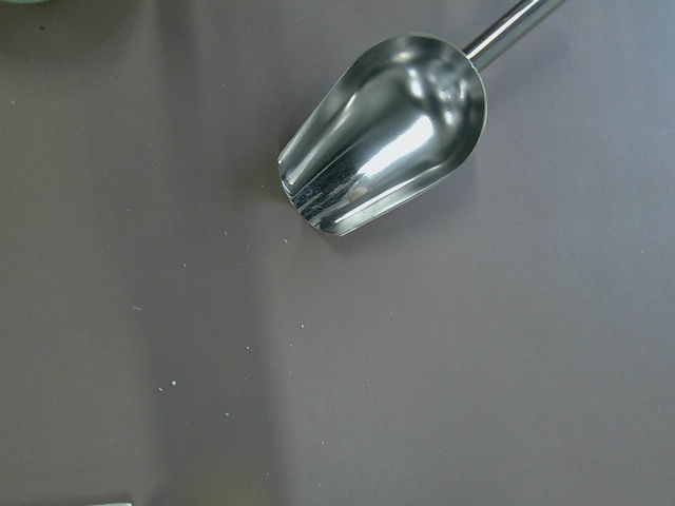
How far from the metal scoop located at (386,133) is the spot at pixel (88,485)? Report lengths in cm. 33.4
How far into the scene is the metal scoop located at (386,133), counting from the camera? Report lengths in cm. 32.9
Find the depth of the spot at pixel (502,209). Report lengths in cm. 35.2
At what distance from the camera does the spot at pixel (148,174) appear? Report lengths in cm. 35.3
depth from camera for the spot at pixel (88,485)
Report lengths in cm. 35.8
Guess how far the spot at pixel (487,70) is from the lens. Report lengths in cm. 35.1
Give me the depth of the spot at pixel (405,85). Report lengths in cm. 32.6
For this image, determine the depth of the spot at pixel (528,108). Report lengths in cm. 35.1
